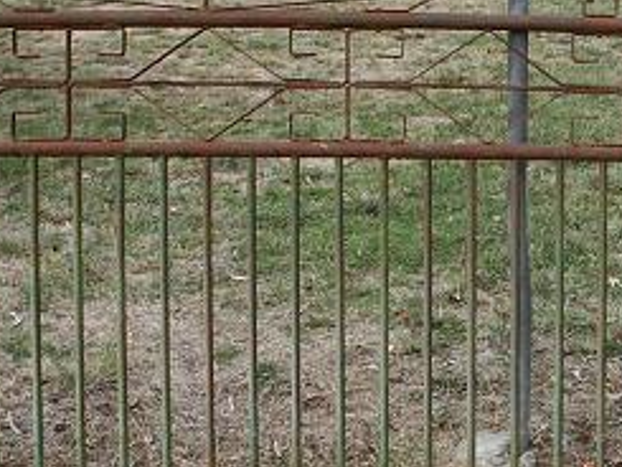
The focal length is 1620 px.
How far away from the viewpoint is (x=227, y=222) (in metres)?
6.98

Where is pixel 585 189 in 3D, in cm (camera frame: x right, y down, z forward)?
(129, -21, 754)

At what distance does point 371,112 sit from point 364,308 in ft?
11.9

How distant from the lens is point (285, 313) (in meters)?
5.69

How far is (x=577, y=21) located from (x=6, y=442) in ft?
6.61

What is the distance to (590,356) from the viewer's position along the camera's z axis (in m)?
5.30

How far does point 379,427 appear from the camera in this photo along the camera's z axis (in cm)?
436

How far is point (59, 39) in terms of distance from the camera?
1221 cm

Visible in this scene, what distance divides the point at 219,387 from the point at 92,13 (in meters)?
1.44

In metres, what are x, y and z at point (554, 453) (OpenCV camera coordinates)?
(0.63, 0.57, 4.16)

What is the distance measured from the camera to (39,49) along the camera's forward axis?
11288mm

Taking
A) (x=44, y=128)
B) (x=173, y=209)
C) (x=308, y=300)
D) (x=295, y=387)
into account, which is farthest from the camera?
(x=44, y=128)

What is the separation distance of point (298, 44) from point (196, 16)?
743cm

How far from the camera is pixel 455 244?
6.47 metres

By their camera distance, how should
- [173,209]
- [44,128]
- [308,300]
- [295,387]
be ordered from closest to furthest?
[295,387]
[308,300]
[173,209]
[44,128]

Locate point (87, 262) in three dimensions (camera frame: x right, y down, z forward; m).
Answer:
(-0.88, 0.12, 6.50)

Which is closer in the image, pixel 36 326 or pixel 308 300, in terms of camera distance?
pixel 36 326

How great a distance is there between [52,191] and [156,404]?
293 cm

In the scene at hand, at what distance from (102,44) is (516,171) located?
7.89 m

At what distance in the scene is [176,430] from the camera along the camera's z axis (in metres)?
4.70

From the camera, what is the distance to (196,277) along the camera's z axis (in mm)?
6245

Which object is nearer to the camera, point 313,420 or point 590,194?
point 313,420

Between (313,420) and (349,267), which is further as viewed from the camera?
(349,267)
